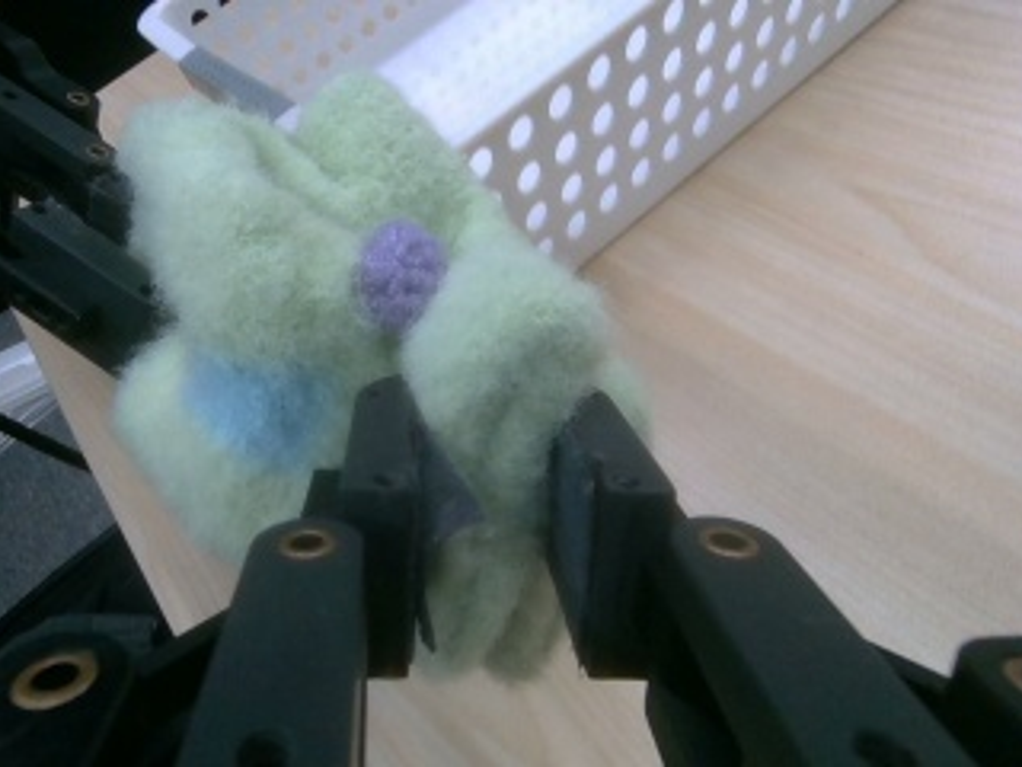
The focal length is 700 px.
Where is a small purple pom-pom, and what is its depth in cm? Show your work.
Pixel: (400, 276)
Endpoints: (371, 317), (423, 229)
Apparent span = √((423 - 371)² + (317 - 229)²) = 102 px
Physical span ≈ 1.5 cm
Distance = focal length · physical span / apparent span = 700 · 1.5 / 102 = 10.3 cm
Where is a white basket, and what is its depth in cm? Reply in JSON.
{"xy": [589, 94], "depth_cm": 19.2}
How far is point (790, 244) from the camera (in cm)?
22.4
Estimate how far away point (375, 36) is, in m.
0.364
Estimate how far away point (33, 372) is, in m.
1.321
